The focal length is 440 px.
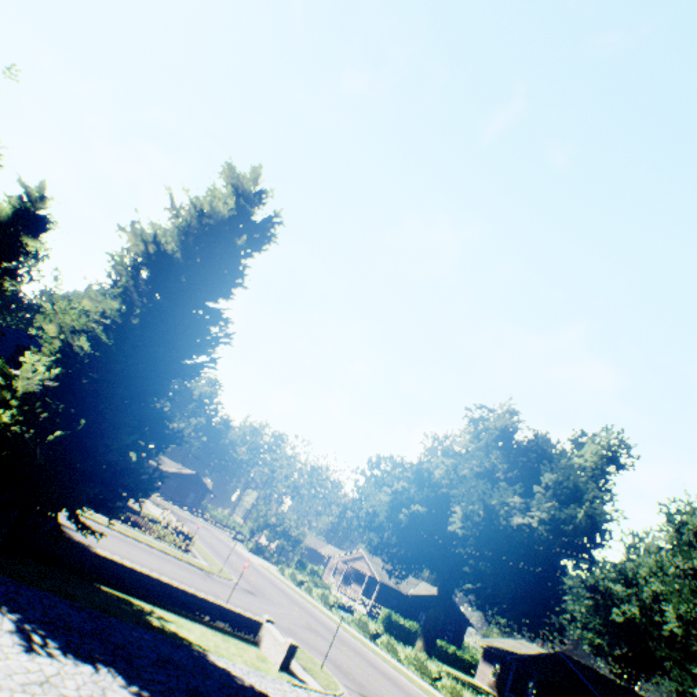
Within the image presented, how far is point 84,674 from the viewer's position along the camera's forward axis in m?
9.00

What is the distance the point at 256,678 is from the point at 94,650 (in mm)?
5741

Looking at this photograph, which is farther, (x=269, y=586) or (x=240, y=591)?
(x=269, y=586)

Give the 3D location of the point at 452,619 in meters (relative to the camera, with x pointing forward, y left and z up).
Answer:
(53.47, -12.94, -33.64)

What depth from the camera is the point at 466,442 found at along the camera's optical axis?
44614 millimetres

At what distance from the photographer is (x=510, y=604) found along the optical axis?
108 ft

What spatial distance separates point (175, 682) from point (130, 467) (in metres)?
6.35

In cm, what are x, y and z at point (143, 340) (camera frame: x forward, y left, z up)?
(1612, 736, 25)

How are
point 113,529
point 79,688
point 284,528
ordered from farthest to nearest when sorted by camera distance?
point 284,528
point 113,529
point 79,688

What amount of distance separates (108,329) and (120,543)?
1412cm

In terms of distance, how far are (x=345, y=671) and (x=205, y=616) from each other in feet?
26.3

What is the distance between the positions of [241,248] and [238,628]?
1489 cm

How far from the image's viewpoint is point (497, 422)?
38533mm

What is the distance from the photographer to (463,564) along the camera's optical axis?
3501 cm

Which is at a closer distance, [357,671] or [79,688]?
[79,688]

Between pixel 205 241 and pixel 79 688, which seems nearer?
pixel 79 688

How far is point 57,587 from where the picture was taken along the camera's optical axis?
12893 mm

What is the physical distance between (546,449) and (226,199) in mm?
34437

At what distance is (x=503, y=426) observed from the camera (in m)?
38.0

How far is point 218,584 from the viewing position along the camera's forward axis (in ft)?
84.7

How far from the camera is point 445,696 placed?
1070 inches

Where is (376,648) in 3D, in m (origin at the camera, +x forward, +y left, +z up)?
(32.19, -2.12, -22.34)

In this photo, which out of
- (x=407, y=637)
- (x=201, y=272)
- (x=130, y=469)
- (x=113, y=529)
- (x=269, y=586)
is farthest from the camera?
(x=407, y=637)
